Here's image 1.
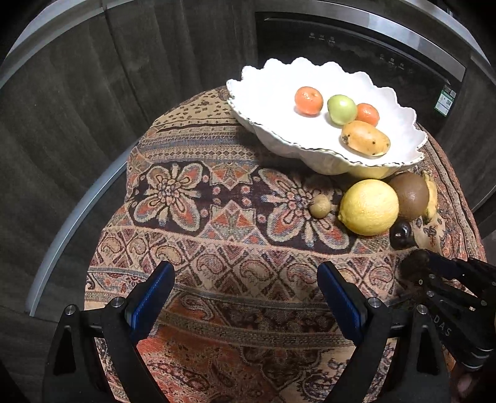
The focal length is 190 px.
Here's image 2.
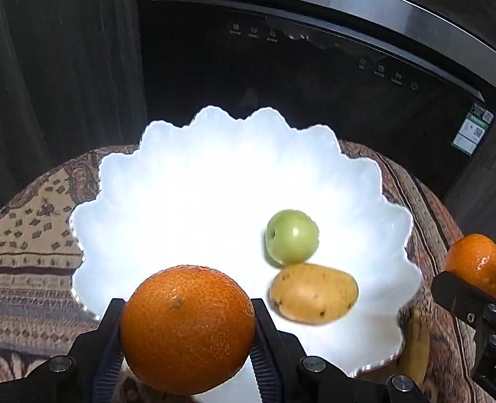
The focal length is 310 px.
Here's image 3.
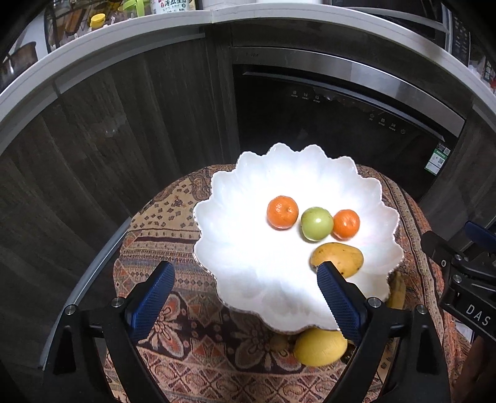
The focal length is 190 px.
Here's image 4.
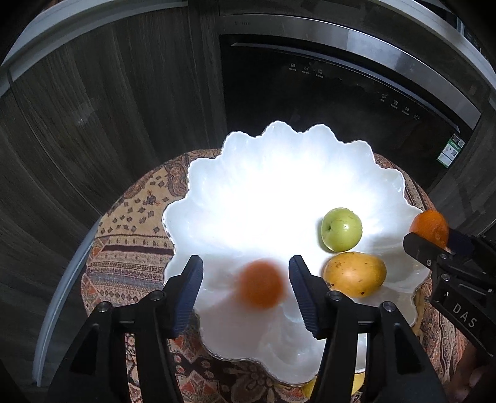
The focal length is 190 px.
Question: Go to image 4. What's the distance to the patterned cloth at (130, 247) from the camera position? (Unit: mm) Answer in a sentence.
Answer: The camera sees the patterned cloth at (130, 247) at a depth of 215 mm.

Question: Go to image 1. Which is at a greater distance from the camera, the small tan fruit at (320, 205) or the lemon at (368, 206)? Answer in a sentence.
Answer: Measured from the camera, the farther of the small tan fruit at (320, 205) and the lemon at (368, 206) is the small tan fruit.

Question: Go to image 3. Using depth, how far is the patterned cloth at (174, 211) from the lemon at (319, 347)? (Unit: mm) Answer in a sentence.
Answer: distance from the patterned cloth at (174, 211) to the lemon at (319, 347) is roughly 304 mm

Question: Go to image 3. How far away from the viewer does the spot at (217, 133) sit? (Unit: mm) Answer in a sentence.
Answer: The spot at (217, 133) lies at roughly 558 mm from the camera.

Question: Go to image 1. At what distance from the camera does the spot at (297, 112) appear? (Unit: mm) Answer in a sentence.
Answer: Along the camera's viewing axis, the spot at (297, 112) is 266 mm out.

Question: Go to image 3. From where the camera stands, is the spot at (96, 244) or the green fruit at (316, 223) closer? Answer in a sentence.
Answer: Depth-wise, of the spot at (96, 244) and the green fruit at (316, 223), the nearer is the green fruit at (316, 223).

